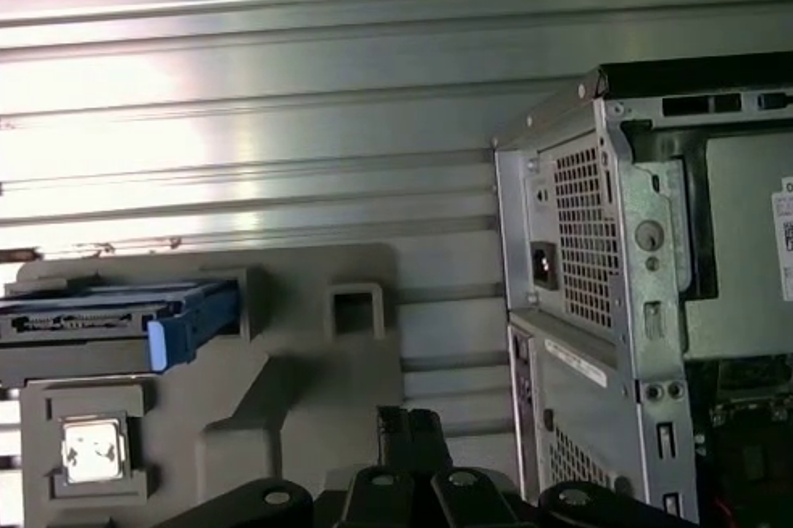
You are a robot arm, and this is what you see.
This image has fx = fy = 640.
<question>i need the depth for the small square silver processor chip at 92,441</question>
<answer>13.6 in</answer>
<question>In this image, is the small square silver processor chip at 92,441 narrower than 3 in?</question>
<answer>yes</answer>
